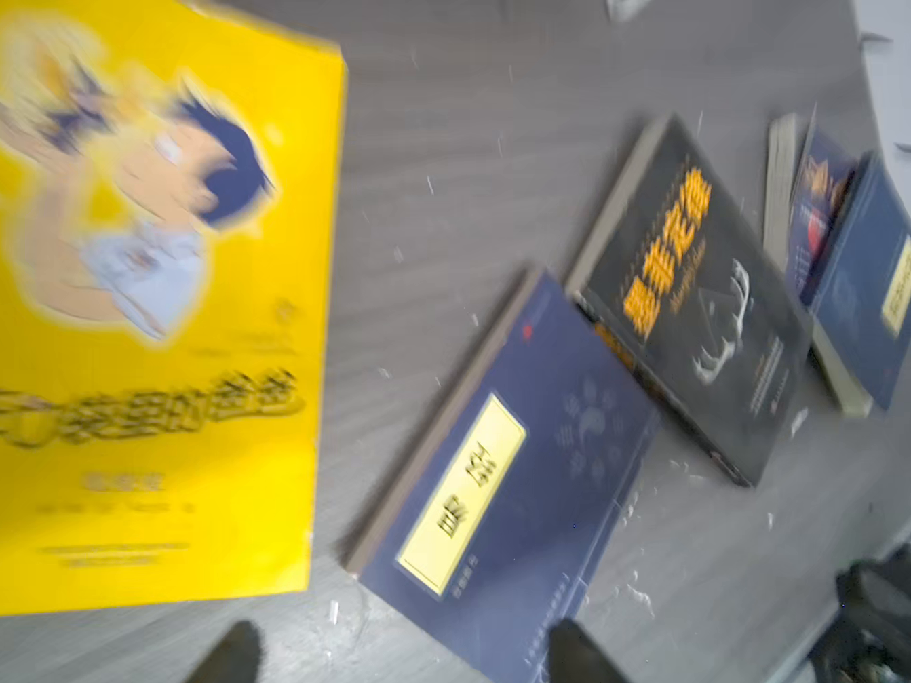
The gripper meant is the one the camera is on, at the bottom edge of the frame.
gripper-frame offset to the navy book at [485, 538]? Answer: 4.6cm to the right; 8.0cm down; 11.4cm forward
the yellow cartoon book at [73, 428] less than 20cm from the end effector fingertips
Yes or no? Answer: Yes
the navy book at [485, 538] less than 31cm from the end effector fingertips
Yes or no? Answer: Yes
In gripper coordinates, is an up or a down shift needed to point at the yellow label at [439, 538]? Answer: Down
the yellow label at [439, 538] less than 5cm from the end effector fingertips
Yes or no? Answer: No
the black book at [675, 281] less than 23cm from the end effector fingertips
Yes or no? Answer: No
